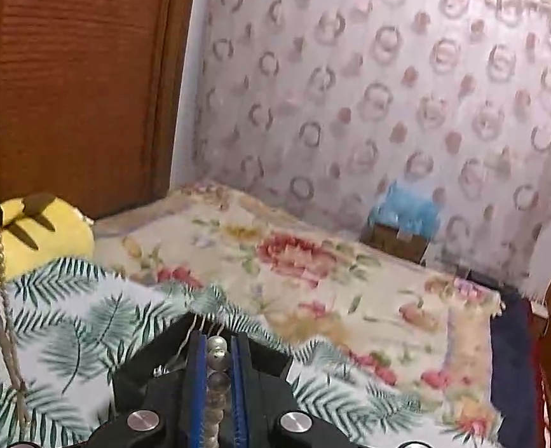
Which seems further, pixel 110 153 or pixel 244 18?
pixel 244 18

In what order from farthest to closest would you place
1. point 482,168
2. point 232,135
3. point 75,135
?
1. point 232,135
2. point 482,168
3. point 75,135

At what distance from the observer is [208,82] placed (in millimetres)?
2309

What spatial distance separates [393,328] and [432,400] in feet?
0.937

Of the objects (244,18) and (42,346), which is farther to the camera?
(244,18)

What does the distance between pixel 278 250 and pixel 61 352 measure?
1.007m

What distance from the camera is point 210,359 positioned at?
0.355 feet

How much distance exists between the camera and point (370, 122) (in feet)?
6.761

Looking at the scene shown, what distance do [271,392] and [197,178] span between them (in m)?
2.521

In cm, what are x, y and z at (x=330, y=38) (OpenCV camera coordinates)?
(32.8, -102.2, 198.7)

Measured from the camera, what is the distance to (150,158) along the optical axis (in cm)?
149.4

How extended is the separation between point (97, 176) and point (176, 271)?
47.0 cm

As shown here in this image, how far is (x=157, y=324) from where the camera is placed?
1.512 feet

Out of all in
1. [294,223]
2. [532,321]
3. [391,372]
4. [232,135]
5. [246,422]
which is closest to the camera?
[246,422]

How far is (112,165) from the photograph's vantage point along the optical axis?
4.255 ft

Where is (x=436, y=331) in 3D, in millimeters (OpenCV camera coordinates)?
(491, 309, 1071)

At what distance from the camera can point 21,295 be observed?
44.2cm

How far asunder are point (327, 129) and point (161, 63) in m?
1.076

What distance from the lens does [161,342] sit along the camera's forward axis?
0.372 metres

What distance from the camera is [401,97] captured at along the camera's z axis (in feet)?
6.439

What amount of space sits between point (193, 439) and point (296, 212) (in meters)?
2.285

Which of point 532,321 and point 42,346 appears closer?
point 42,346

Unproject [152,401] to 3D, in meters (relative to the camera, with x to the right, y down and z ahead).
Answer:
(-0.028, 0.043, 0.084)
